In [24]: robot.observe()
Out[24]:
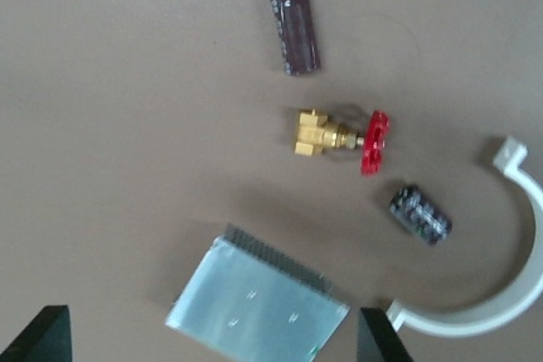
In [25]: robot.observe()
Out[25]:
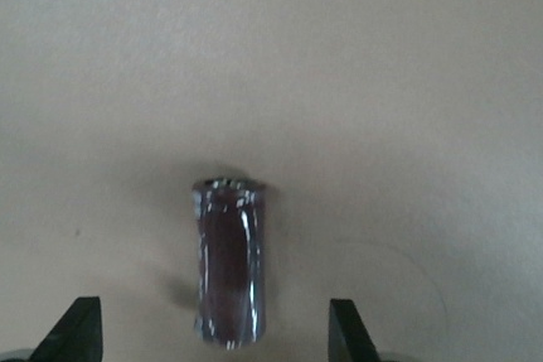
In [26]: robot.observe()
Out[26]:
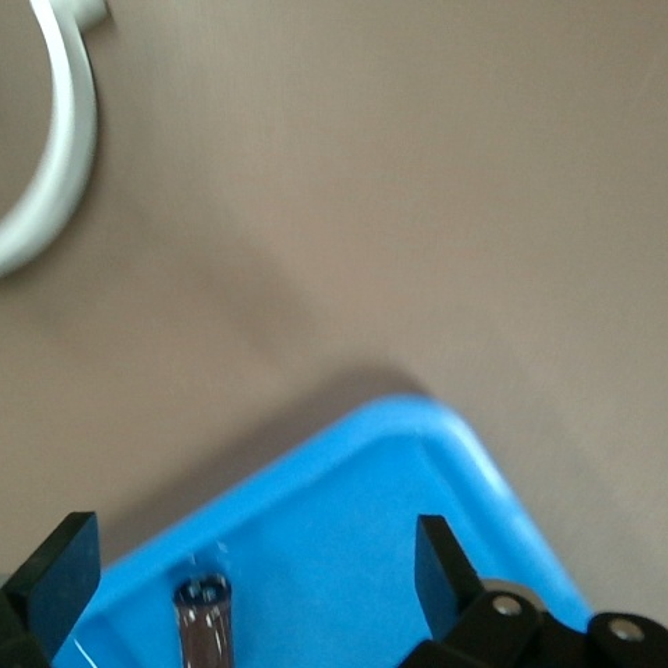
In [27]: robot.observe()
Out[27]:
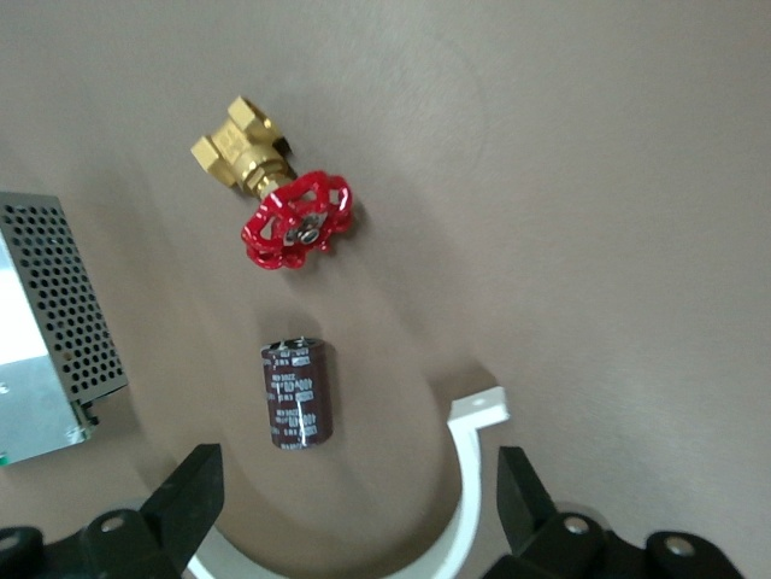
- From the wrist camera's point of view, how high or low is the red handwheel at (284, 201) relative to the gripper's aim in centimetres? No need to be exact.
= 10 up
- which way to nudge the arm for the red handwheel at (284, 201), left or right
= left
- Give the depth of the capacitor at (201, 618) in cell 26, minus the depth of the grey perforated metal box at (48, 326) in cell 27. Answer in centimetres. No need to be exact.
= 4
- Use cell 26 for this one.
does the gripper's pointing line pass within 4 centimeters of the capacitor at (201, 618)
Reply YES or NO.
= NO
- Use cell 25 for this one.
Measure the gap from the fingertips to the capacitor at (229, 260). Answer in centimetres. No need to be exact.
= 3
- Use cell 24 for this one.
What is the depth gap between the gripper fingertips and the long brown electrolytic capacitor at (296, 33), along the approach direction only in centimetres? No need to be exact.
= 23
